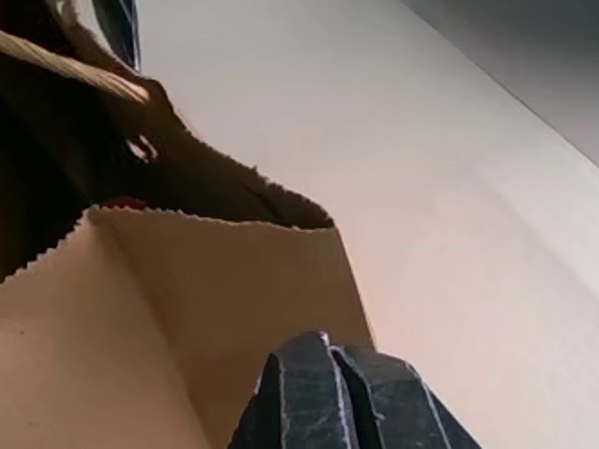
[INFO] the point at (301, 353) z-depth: 3.1 in
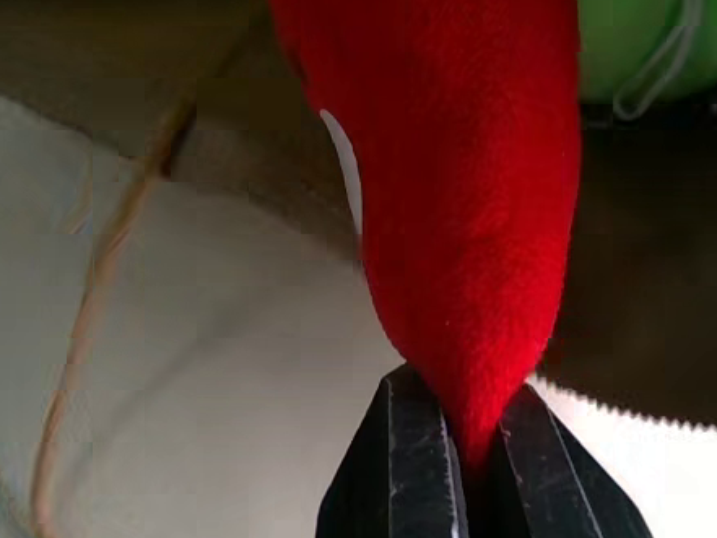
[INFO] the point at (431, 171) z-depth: 3.2 in
